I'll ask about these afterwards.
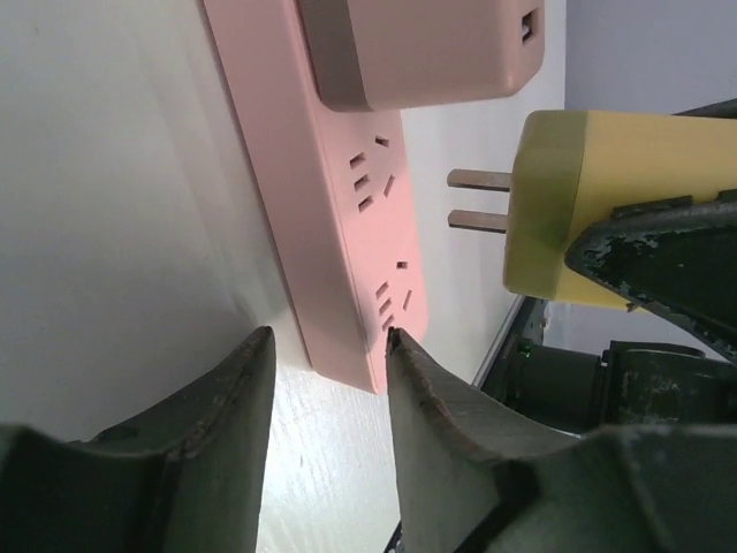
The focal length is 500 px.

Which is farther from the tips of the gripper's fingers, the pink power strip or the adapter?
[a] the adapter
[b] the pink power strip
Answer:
a
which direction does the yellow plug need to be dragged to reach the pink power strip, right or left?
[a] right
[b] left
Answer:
b
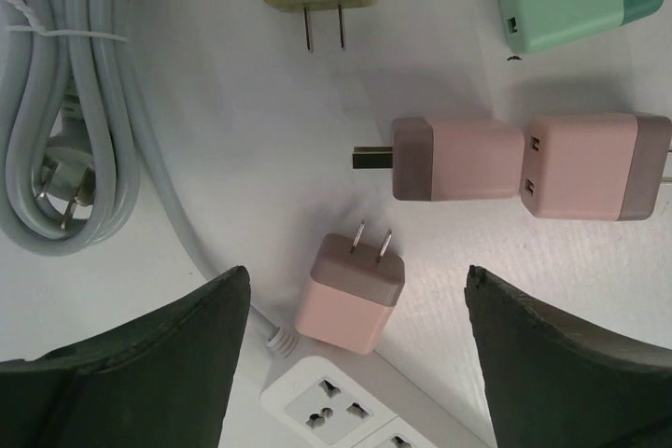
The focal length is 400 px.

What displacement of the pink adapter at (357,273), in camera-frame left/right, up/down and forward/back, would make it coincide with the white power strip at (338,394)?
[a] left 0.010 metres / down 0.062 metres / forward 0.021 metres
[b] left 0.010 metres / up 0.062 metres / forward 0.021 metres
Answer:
a
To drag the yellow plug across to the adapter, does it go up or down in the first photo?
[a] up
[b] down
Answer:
a
